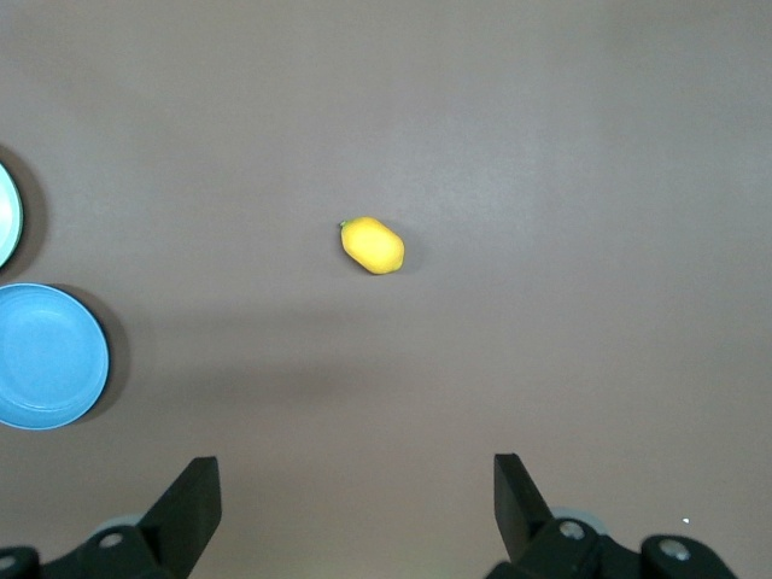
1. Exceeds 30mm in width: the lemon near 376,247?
yes
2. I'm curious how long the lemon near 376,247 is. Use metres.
0.095m
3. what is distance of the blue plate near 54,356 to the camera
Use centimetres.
62.5cm
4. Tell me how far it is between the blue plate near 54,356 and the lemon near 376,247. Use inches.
18.2in
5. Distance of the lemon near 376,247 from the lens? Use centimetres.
56.5cm
